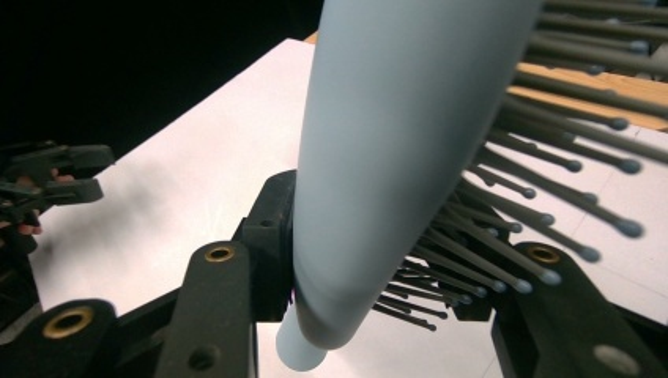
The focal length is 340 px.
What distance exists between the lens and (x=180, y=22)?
994 mm

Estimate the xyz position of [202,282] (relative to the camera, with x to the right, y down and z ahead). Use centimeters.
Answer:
(-2.5, 1.8, 6.4)

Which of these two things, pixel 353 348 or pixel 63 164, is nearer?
pixel 353 348

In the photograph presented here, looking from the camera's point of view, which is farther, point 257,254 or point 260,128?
point 260,128

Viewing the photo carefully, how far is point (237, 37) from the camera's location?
1173 mm

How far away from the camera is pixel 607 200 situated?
0.27 m

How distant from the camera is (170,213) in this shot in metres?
0.40

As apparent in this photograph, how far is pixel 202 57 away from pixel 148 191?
808mm

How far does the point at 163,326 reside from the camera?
66 millimetres

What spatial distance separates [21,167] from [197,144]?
0.19 meters

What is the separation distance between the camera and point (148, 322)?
0.06m

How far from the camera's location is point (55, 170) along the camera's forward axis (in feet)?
1.23

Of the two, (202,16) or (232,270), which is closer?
(232,270)

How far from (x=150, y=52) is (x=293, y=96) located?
702mm

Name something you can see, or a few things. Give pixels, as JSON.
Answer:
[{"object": "brush", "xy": [394, 148]}]

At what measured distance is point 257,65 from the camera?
57.7cm

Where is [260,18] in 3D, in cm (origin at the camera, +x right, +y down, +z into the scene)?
(-26.1, -61.3, 122.4)

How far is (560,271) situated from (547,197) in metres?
0.26
